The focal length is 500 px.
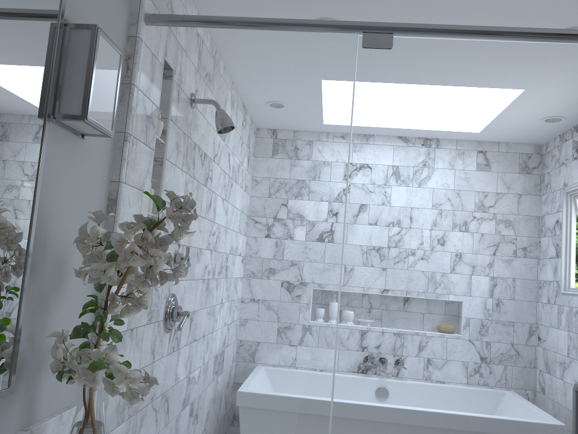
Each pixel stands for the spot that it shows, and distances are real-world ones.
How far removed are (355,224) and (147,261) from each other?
5.16 metres

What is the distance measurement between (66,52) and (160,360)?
3.51 meters

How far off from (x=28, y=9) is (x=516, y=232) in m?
5.78

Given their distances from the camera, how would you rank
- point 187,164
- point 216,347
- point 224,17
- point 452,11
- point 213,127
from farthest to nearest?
point 213,127
point 187,164
point 216,347
point 452,11
point 224,17

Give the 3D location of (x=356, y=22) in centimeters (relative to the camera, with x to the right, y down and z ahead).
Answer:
(22, -63, 161)

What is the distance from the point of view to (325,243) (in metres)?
6.12

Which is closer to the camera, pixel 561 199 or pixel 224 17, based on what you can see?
pixel 224 17

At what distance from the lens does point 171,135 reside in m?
5.42

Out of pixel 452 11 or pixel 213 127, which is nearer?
pixel 452 11

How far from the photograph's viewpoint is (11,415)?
3.86 ft

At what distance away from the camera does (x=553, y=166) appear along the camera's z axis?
6020 mm

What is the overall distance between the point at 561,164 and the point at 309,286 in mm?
3308

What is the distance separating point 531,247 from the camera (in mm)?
5743

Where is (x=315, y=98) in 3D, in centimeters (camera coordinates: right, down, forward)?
(34, -151, 641)

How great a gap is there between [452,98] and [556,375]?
11.7ft

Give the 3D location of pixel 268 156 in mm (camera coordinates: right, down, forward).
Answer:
(-282, -830, 6850)

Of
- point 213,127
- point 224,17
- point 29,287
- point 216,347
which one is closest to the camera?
point 29,287

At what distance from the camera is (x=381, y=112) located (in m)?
6.66

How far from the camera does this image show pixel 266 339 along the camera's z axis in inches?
223

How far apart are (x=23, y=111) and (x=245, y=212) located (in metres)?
5.29

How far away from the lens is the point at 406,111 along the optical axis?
6.61 meters

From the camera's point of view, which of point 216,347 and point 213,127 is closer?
point 216,347

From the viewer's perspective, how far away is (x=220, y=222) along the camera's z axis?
5697 millimetres
